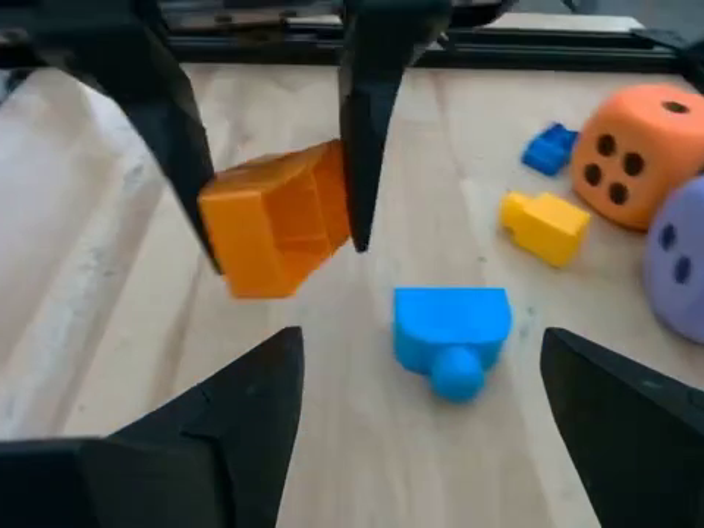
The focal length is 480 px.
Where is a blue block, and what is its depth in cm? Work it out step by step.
Pixel: (452, 320)
Opposite edges: (452, 288), (452, 401)
Apparent span = 401 - 288 = 113 px
Physical span ≈ 6.0 cm
Distance = focal length · physical span / apparent span = 480 · 6.0 / 113 = 25.5 cm
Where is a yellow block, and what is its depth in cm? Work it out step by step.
Pixel: (546, 222)
Opposite edges: (501, 202), (580, 244)
Apparent span = √((580 - 501)² + (244 - 202)²) = 89 px
Physical span ≈ 5.9 cm
Distance = focal length · physical span / apparent span = 480 · 5.9 / 89 = 31.8 cm
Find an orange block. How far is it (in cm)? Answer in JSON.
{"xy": [272, 203], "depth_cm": 12.8}
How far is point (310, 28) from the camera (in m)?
0.53
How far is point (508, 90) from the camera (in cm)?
49.6
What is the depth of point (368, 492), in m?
0.22
